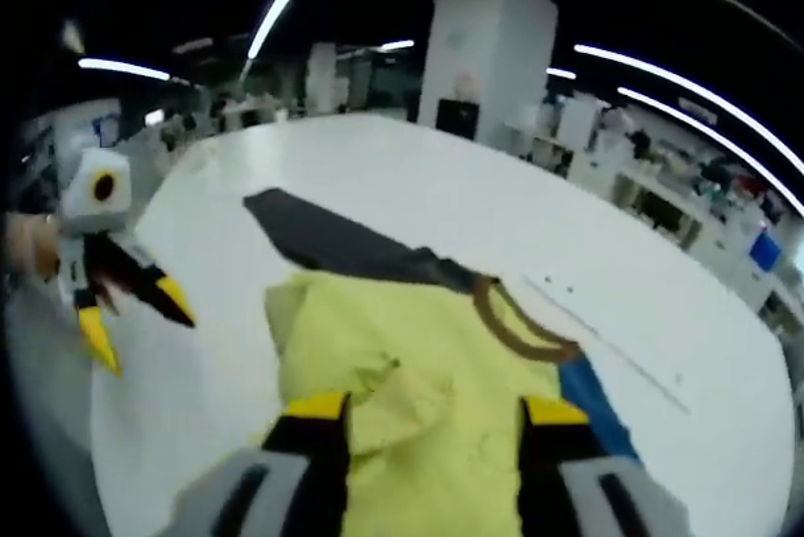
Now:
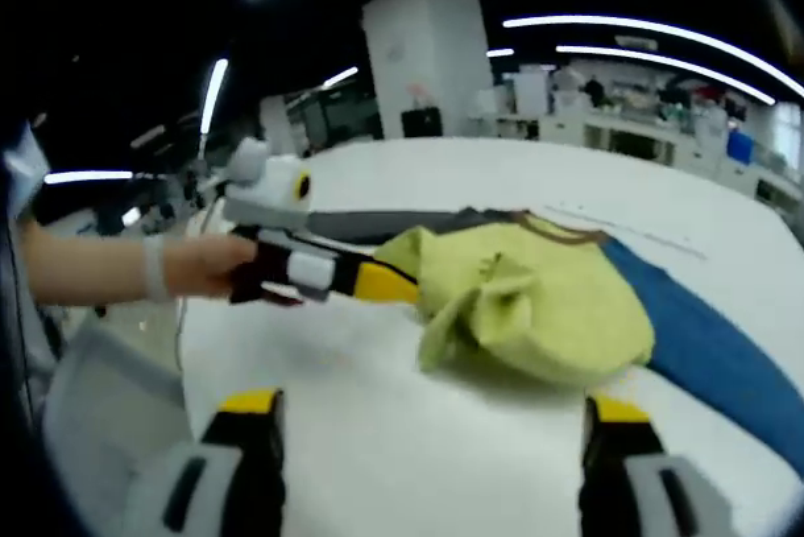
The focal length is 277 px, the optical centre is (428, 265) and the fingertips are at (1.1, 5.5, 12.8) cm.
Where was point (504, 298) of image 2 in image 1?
[355, 456]
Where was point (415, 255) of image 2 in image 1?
[292, 321]
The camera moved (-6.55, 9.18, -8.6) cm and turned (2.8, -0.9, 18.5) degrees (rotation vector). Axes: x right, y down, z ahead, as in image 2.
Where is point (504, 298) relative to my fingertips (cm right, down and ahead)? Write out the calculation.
Same point in image 1: (355, 456)
Lens distortion: too large to triangulate
Estimated depth ~ 20.5 cm
Right of the camera = (x - centre x) * depth / focal length = (504 - 428) * 20.5 / 277 = 5.6 cm
Down from the camera = (y - centre y) * depth / focal length = (298 - 265) * 20.5 / 277 = 2.4 cm
From the fingertips = (right, down, depth) - fingertips = (5.6, 2.4, 20.5) - (1.1, 5.5, 12.8) = (4.5, -3.1, 7.7) cm
Is that point where the fingertips would close? no
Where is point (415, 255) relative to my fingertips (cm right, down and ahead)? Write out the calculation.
Same point in image 1: (292, 321)
Lens distortion: small
Corrected for the turn = (292, 321) rotated by (-2.8, 0.9, -18.5) degrees = (322, 375)
Disparity in y = 375 - 255 = 120 px
Pixels from centre = 375 - 265 = 110 px
Depth = (focal length * move down - pixels from centre * move ahead) / disparity = (277 * 9.18 - 110 * (-8.6)) / 120 = (2542.86 - (-946)) / 120 = 3488.86 / 120 = 29.1 cm
Right of the camera = (x - centre x) * depth / focal length = (415 - 428) * 29.1 / 277 = -1.4 cm
Down from the camera = (y - centre y) * depth / focal length = (255 - 265) * 29.1 / 277 = -1.1 cm
From the fingertips = (right, down, depth) - fingertips = (-1.4, -1.1, 29.1) - (1.1, 5.5, 12.8) = (-2.5, -6.6, 16.3) cm
Is that point where the fingertips would close? no
